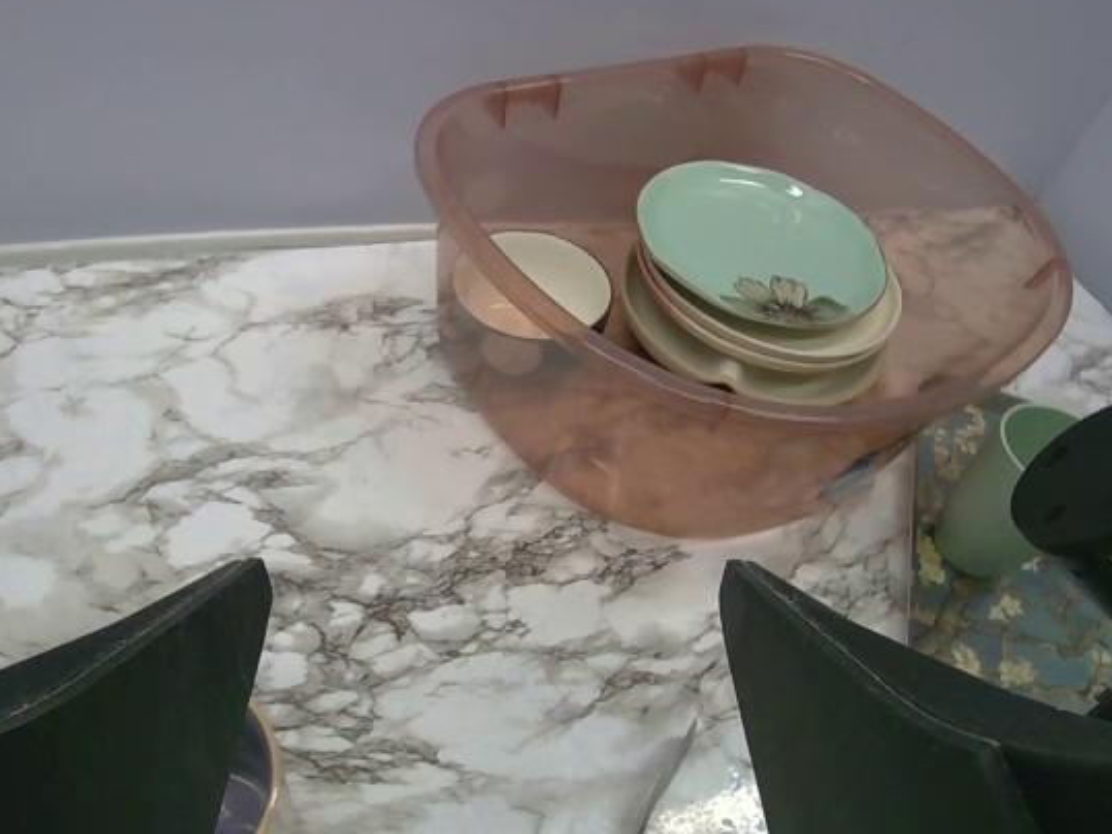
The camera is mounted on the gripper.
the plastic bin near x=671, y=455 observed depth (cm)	44.0
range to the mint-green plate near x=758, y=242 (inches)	24.6
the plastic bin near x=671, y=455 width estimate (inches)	16.2
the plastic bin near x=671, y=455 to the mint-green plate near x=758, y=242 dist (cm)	27.0
